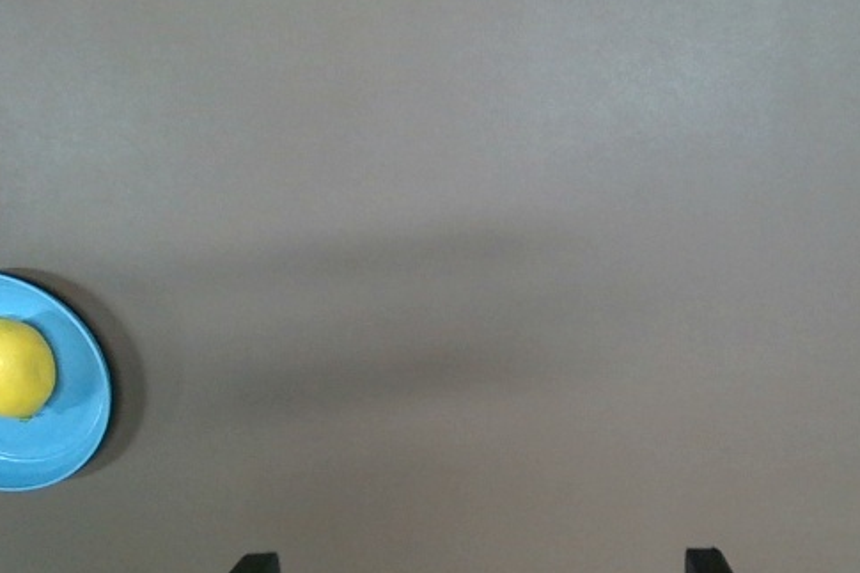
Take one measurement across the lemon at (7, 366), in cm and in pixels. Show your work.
True size ≈ 8.2 cm
Edge pixels: (7, 318), (7, 417)
Apparent size = 417 − 318 = 99 px
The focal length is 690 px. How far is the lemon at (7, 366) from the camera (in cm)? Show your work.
Depth = focal length × true size / apparent size = 690 × 8.2 / 99 = 57.2 cm
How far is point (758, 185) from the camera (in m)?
0.550
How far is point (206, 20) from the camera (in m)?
0.529
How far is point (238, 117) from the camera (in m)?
0.546
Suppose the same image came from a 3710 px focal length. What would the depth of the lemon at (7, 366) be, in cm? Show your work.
Depth = focal length × true size / apparent size = 3710 × 8.2 / 99 = 307.3 cm
